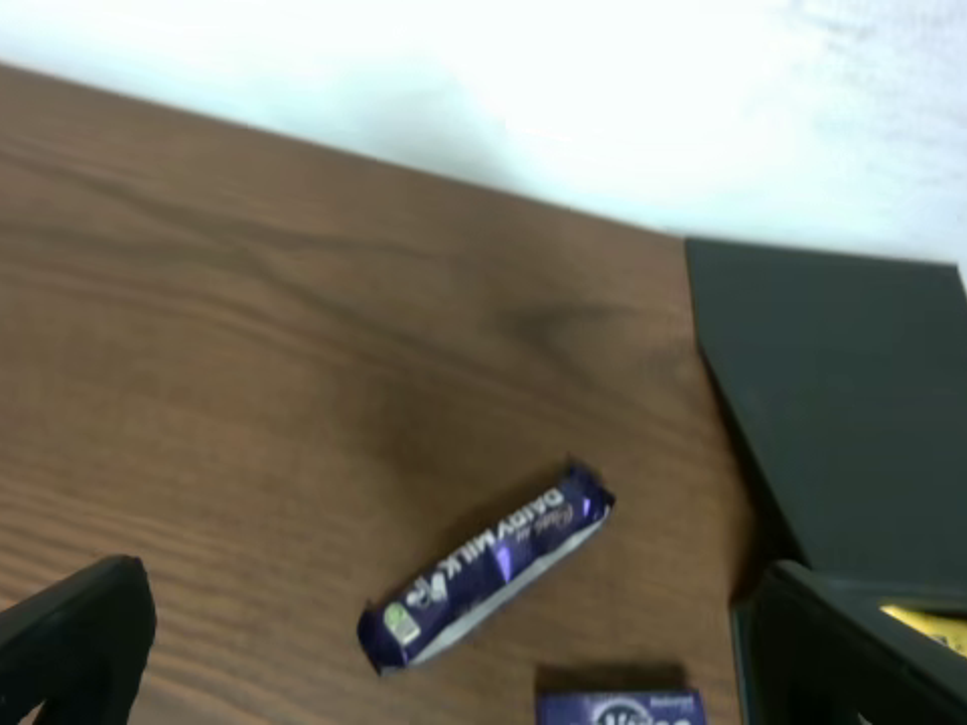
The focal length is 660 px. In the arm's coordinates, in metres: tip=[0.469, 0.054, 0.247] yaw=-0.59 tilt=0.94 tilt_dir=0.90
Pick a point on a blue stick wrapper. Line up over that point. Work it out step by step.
Blue stick wrapper: at (407, 627)
Spot straight below the gripper: (391, 666)
Error right in the image ≈ 0.007 m
Error up in the image ≈ 0.017 m
Image right, in the arm's axes = (cos(yaw), sin(yaw)) = (cos(-0.59), sin(-0.59)) = (0.831, -0.556)
Image up, in the arm's axes = (-sin(yaw), cos(yaw)) = (0.556, 0.831)
Move = error right · image right + error up · image up = 0.007 · (0.831, -0.556) + 0.017 · (0.556, 0.831) = (0.015, 0.010) m
Goal = tip + move = (0.469, 0.054) + (0.015, 0.010) = (0.484, 0.064) m
Length of the move = √(0.015² + 0.010²) = 0.018 m
Lined up already (within 0.02 m)? 0.018 < 0.02, so yes
